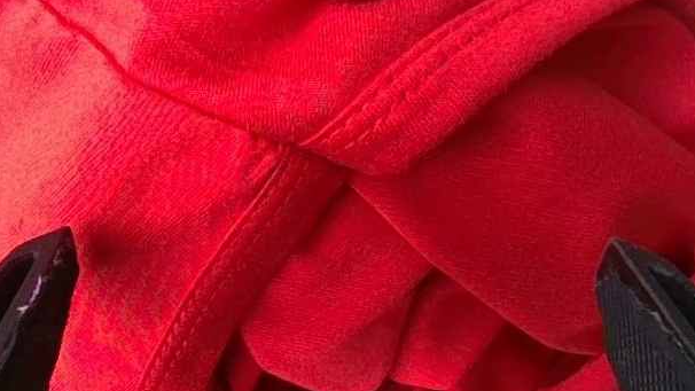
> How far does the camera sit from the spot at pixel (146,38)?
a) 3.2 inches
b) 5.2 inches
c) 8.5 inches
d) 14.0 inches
b
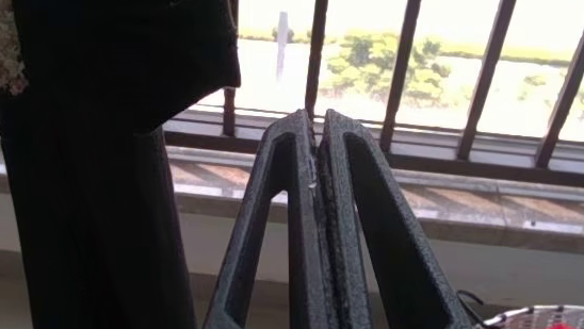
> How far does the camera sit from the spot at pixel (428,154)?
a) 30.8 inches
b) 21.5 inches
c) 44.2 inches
c
